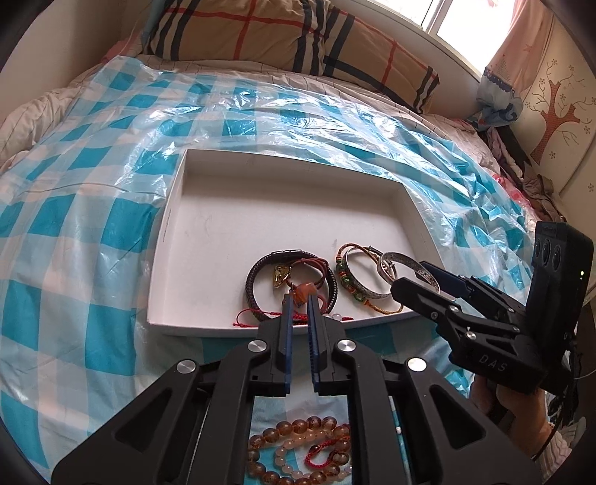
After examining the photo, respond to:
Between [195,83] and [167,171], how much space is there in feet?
1.270

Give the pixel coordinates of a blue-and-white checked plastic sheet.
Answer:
[93, 179]

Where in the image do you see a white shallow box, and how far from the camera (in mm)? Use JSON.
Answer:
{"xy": [209, 208], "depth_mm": 220}

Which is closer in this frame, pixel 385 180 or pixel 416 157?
pixel 385 180

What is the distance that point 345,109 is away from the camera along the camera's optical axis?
0.555 meters

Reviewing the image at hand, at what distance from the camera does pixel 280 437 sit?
119 mm

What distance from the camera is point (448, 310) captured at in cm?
11.8

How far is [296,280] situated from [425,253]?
17.5 cm

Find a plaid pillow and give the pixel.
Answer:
(291, 33)

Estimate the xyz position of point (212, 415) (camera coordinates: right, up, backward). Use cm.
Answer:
(-2.2, -4.5, -4.4)

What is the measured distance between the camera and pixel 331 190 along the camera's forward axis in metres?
0.291

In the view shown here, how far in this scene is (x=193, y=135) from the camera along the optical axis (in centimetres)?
30.8

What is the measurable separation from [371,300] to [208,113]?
1.346 ft

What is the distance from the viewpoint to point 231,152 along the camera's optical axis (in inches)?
9.00

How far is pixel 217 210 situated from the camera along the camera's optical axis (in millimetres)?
222

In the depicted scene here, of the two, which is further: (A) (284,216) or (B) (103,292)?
(A) (284,216)

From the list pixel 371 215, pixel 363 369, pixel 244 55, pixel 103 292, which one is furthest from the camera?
pixel 244 55

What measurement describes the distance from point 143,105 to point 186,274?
0.394m

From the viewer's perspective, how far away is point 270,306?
18.4 cm

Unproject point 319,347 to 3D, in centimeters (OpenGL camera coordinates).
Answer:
(0.8, -3.9, -7.8)

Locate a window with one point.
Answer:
[473,26]

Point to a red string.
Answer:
(247,311)
